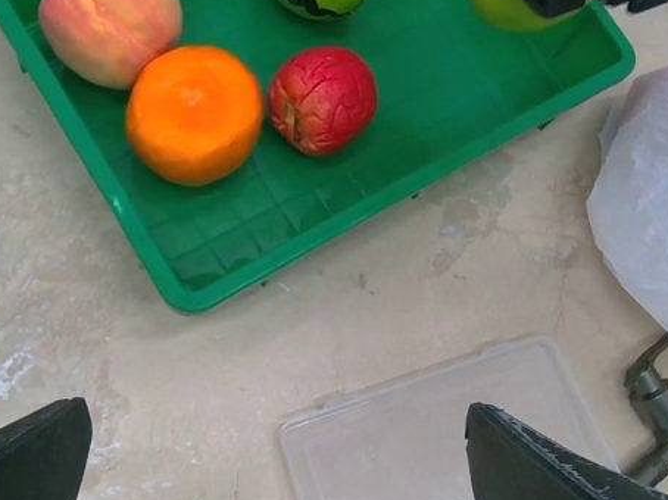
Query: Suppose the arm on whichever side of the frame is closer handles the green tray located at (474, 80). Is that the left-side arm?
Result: No.
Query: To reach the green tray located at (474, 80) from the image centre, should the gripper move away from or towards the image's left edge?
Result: Away from.
